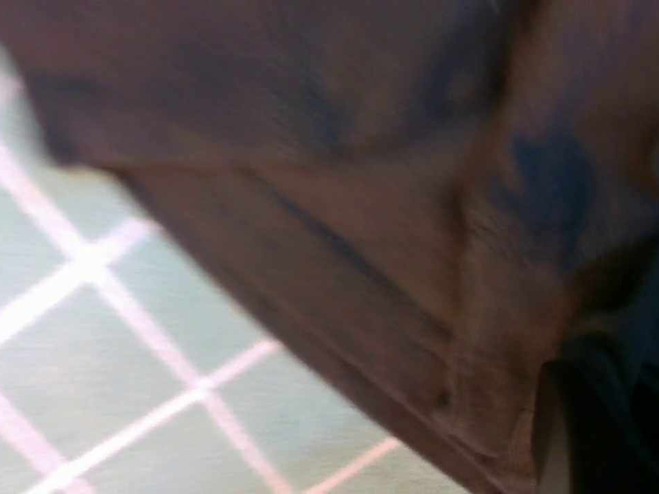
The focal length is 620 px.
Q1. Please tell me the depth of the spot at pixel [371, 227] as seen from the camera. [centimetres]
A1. 14.2 centimetres or so.

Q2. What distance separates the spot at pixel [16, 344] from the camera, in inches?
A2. 6.3 inches, roughly.

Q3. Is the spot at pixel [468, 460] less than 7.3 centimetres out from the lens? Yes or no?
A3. no

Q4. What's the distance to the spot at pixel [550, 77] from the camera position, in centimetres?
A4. It's roughly 12.6 centimetres from the lens.

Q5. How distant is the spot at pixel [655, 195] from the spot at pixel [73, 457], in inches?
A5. Roughly 6.3 inches in a straight line.

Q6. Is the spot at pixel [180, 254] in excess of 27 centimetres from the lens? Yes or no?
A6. no

